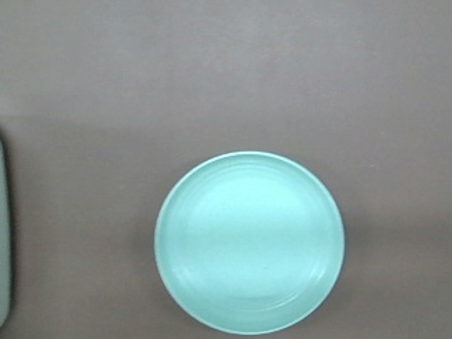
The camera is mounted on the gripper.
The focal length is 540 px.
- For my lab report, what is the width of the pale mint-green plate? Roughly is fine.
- approx. 201mm
